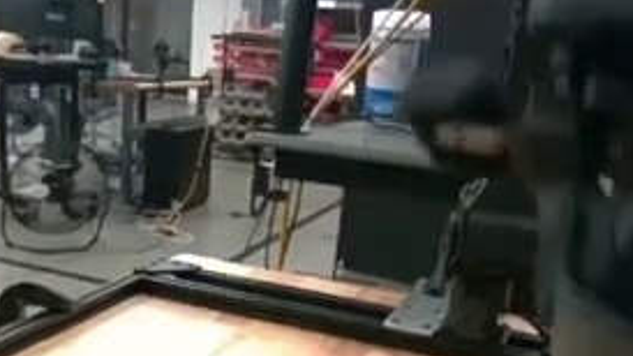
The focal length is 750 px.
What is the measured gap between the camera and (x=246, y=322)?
0.770 m

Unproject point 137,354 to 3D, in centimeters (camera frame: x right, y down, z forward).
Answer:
(-16.4, 16.1, 65.7)

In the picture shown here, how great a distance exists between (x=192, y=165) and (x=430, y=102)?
447.7cm

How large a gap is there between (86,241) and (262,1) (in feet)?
6.969

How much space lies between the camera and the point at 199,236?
14.169ft

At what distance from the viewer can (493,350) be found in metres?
0.720

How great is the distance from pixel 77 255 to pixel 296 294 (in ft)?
10.835

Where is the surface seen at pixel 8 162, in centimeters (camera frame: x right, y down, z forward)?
(-177.0, -9.0, 415.8)

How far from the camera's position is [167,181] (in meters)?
4.670

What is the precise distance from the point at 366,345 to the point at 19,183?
13.222 feet

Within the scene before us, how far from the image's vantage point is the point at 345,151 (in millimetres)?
1142

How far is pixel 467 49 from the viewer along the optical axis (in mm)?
1501

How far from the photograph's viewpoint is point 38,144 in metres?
4.274

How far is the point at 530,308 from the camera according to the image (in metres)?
0.757

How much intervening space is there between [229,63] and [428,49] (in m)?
3.642

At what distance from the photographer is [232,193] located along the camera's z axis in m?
5.167

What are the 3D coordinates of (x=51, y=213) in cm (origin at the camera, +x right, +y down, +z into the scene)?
(-158.7, 21.1, 434.5)

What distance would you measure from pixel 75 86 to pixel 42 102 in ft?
0.785
